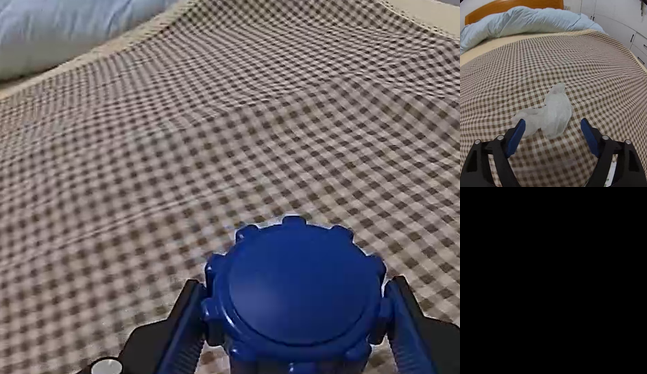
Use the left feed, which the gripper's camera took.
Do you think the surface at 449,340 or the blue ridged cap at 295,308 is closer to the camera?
The surface at 449,340.

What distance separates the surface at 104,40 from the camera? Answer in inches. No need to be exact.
28 in.

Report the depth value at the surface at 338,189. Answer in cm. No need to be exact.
26 cm.

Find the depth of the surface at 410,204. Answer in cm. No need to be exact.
24 cm.

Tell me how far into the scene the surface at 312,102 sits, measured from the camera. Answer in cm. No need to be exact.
35 cm.

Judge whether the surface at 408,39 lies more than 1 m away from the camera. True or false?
False.

